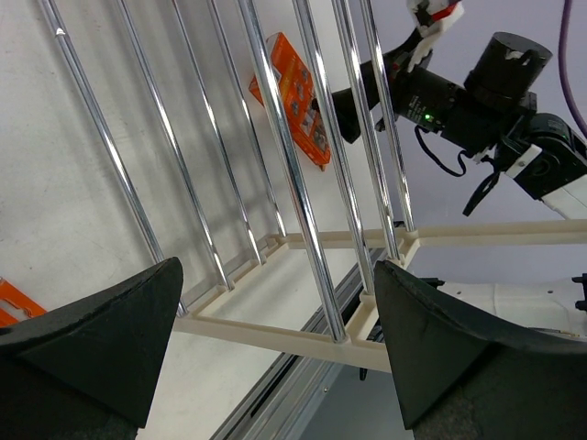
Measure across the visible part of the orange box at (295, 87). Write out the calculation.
Physical span ≈ 19.5 cm
Endpoints: (281, 33), (317, 165)
Span in the image = √((317 − 281)² + (165 − 33)²) = 137 px
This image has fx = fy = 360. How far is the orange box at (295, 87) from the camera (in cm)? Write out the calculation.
Distance = focal length × physical span / span in the image = 360 × 19.5 / 137 = 51.2 cm
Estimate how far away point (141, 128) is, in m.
0.332
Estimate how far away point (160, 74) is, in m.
0.351
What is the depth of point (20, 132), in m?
0.255
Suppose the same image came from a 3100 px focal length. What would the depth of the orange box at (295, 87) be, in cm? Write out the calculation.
Distance = focal length × physical span / span in the image = 3100 × 19.5 / 137 = 441.2 cm
